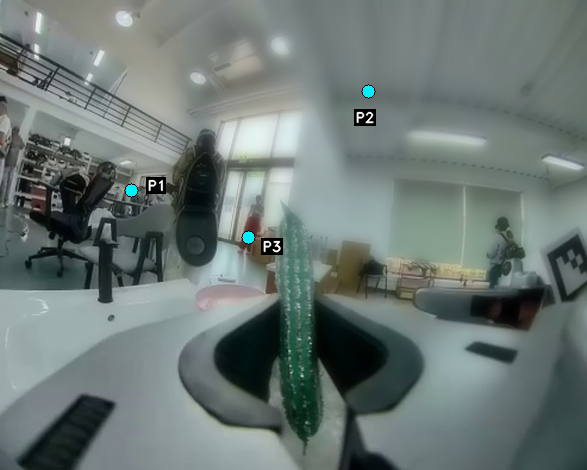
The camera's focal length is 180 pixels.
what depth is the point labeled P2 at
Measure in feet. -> 5.6
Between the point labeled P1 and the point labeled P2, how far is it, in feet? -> 31.0
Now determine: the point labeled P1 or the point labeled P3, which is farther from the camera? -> point labeled P1
